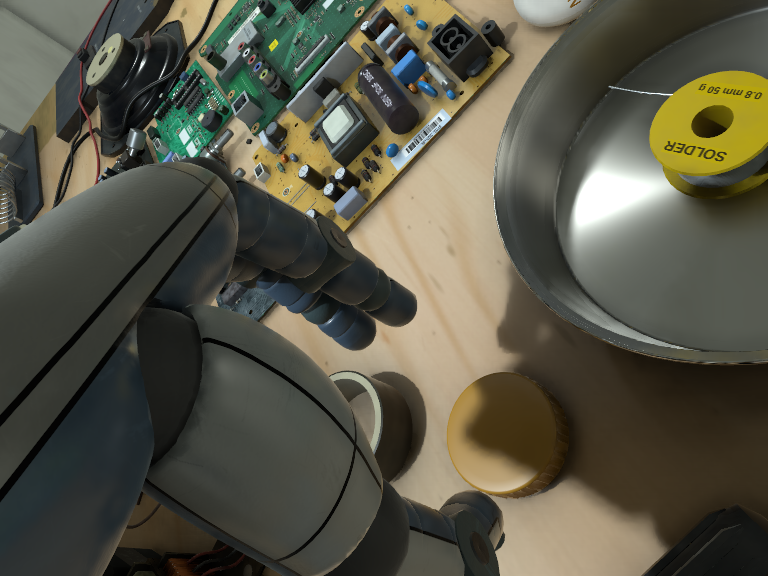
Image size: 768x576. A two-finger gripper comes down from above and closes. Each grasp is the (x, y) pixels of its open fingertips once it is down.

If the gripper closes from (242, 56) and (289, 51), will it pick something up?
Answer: Yes

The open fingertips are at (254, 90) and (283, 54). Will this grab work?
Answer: Yes

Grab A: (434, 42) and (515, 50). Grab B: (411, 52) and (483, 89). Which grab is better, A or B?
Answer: A

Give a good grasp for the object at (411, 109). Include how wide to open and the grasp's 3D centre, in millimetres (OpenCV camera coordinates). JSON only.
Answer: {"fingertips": [[442, 130], [472, 4]], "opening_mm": 78, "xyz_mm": [39, -116, 312]}

